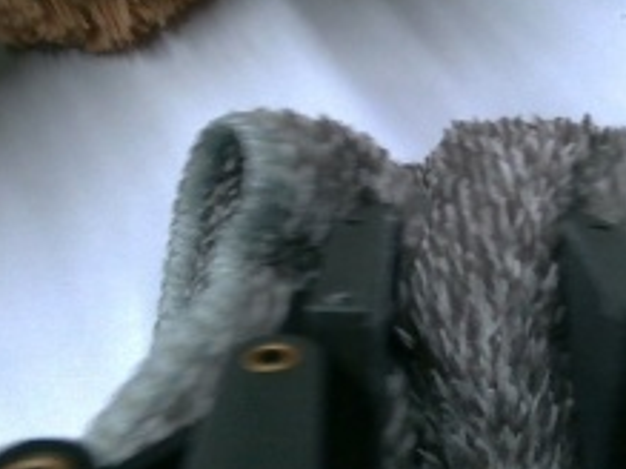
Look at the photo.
Operator: What depth does the camera see the grey cloth at pixel <490, 298> at? A rough figure will do. Don't use digits.
Robot: Nine centimetres.
Operator: What depth does the camera see pixel <601, 330> at? A rough figure will do. Don't use digits.
Robot: Eight centimetres.
Operator: What depth does the camera see pixel <584, 378> at? A rough figure will do. Don't use digits.
Robot: Eight centimetres.
Operator: What depth does the camera see pixel <338, 398> at? A rough figure will do. Don't use digits.
Robot: Eight centimetres.
Operator: What depth does the camera see pixel <533, 353> at? A rough figure will do. Don't use digits.
Robot: Nine centimetres.
